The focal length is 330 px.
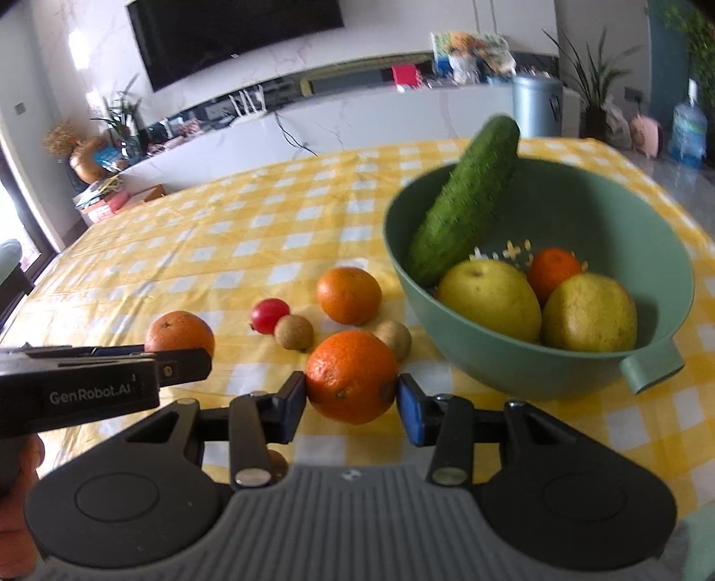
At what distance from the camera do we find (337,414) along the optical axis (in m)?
0.132

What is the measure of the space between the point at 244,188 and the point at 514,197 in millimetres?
408

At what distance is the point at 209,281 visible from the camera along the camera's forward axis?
32.7 centimetres

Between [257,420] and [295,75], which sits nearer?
[257,420]

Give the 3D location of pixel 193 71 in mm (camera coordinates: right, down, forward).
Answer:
(-919, -1332, 1437)

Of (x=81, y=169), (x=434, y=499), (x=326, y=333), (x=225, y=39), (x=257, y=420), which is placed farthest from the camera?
(x=81, y=169)

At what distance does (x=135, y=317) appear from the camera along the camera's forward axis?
312 mm

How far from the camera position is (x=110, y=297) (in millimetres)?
358

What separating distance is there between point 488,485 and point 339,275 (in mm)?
192

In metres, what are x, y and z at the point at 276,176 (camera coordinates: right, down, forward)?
(-0.121, -0.201, 0.504)

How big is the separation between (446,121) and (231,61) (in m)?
1.269

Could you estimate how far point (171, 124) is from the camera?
5.856 ft

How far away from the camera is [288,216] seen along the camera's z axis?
393 millimetres

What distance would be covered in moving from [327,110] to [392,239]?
1599 mm

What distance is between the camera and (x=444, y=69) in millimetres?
1433

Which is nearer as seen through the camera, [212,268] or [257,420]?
[257,420]

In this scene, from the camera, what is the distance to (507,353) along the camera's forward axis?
0.121 meters

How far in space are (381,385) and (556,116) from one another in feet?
5.240

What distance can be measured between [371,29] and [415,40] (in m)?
0.240

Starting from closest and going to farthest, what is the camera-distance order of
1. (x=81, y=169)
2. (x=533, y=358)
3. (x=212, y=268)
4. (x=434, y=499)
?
(x=434, y=499)
(x=533, y=358)
(x=212, y=268)
(x=81, y=169)

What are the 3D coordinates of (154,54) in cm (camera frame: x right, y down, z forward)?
(-117.9, -147.1, 131.3)

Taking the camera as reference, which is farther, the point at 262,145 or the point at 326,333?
the point at 262,145

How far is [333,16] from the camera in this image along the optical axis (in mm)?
1230
